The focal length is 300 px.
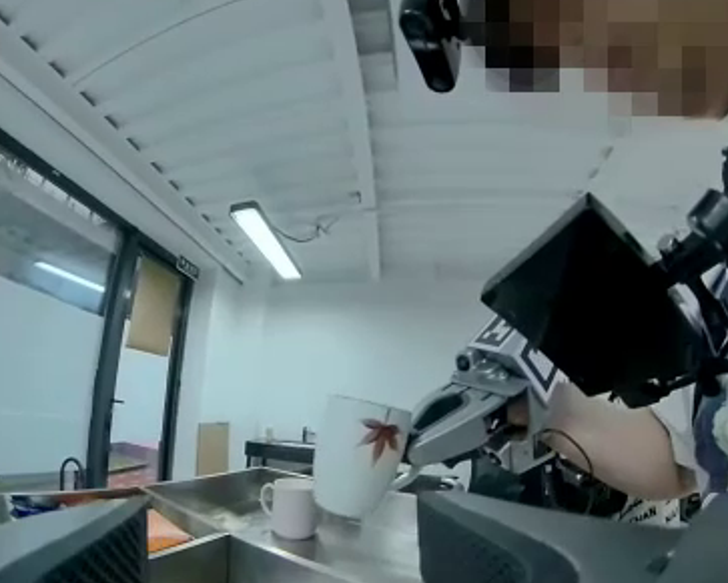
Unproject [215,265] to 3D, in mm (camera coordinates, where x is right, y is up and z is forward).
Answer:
(-1505, 315, 2893)

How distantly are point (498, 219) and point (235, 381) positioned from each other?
10.151 feet

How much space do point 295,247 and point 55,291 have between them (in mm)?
2240

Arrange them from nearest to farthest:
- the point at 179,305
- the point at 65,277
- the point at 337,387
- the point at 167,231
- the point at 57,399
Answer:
the point at 57,399 < the point at 65,277 < the point at 167,231 < the point at 179,305 < the point at 337,387

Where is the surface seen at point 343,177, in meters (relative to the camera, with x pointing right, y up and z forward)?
(-0.128, 0.868, 2.306)

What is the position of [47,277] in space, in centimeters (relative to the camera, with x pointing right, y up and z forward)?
(-200.6, 20.2, 130.2)

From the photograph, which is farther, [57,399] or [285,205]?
[285,205]

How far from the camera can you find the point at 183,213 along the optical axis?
7.453 ft

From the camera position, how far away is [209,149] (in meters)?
1.881

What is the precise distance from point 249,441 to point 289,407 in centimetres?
65.0

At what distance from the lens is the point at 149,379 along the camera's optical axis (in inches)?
84.21

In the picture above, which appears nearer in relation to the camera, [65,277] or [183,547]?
[183,547]

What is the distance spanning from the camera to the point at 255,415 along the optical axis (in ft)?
9.965

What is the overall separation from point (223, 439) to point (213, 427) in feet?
0.797

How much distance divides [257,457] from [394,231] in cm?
260.7

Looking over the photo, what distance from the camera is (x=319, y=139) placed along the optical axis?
1955mm

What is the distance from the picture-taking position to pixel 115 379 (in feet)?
5.685

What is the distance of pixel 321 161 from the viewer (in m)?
2.141

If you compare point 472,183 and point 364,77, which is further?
point 472,183

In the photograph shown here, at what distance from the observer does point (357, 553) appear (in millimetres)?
379

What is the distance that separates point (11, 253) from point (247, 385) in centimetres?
256.1

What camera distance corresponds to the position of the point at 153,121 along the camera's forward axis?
1563 millimetres

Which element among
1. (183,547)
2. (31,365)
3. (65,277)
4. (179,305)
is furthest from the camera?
(179,305)
